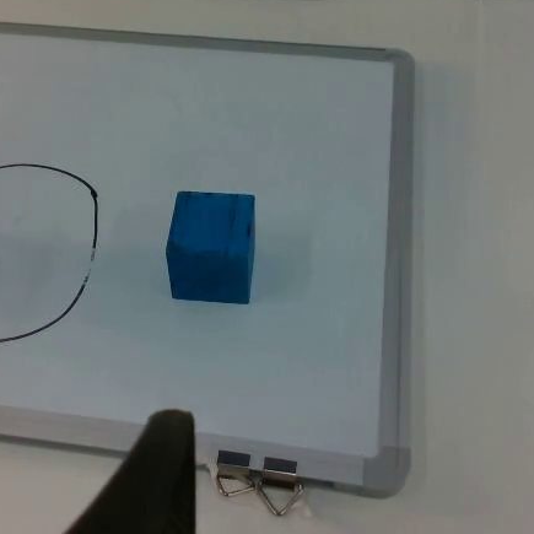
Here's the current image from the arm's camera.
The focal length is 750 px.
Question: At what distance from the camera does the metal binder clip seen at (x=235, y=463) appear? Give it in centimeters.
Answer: Roughly 39.4 cm.

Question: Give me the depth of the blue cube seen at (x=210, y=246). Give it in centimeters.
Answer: Roughly 43.0 cm.

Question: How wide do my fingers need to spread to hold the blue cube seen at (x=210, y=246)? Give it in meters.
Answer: Roughly 0.051 m.

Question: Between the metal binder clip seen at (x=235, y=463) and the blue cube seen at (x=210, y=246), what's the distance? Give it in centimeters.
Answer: Roughly 12.1 cm.

